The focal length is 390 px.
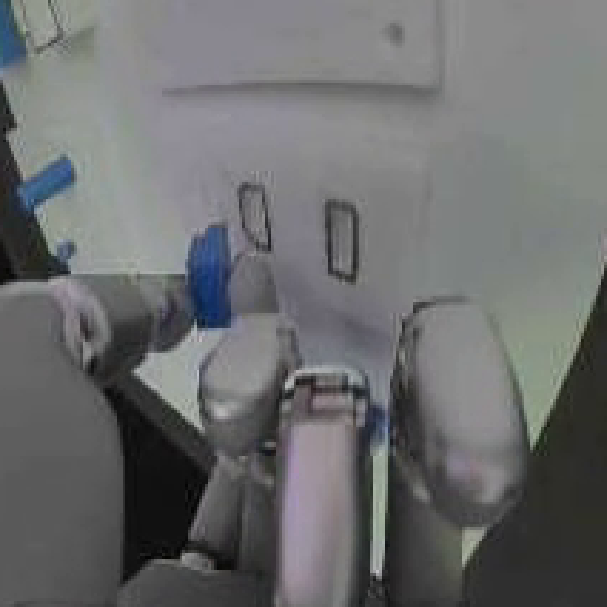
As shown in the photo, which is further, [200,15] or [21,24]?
[21,24]

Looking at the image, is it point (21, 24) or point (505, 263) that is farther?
point (21, 24)

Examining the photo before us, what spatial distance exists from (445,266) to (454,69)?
0.154 ft

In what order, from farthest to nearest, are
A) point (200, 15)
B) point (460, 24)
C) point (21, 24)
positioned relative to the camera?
point (21, 24)
point (200, 15)
point (460, 24)

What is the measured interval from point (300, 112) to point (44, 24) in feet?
0.441

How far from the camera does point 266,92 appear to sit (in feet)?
0.422

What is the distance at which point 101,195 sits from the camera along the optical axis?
217mm

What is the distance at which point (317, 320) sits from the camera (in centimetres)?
16.7

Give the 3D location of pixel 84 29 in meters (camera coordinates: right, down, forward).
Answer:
(-0.095, -0.109, 0.148)

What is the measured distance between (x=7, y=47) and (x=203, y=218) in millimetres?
170

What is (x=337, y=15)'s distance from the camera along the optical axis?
9.7 cm

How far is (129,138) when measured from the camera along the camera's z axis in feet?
0.584

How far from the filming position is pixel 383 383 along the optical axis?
6.30 inches

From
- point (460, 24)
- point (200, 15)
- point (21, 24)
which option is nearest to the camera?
point (460, 24)

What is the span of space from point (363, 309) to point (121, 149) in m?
0.141

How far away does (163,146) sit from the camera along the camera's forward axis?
0.167 meters

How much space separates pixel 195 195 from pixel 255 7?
0.078 m

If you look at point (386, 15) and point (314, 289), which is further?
point (314, 289)

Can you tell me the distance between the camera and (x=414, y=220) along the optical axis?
0.383 feet

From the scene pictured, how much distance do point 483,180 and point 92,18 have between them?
0.562 feet

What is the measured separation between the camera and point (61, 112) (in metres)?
0.203

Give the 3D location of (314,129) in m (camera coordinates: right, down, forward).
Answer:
(0.005, -0.045, 0.125)

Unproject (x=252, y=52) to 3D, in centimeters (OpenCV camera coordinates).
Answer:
(-1.3, -6.4, 11.6)
